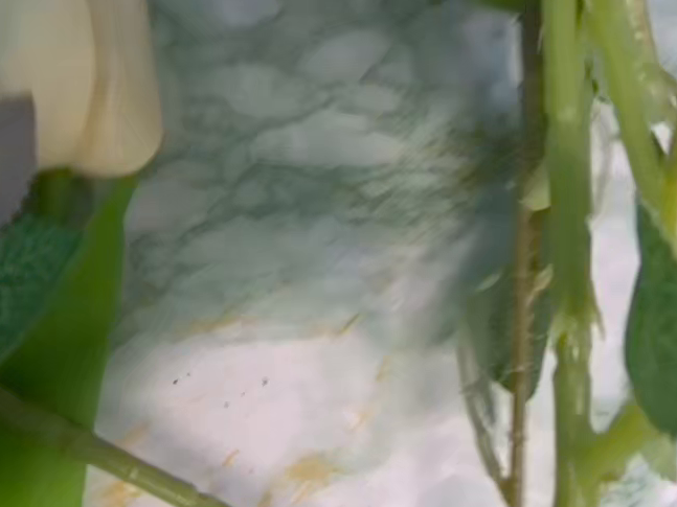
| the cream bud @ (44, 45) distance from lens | 0.14 m. |
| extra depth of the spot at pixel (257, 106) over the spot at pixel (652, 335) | 0.11 m. |
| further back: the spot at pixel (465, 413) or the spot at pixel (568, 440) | The spot at pixel (465, 413). |
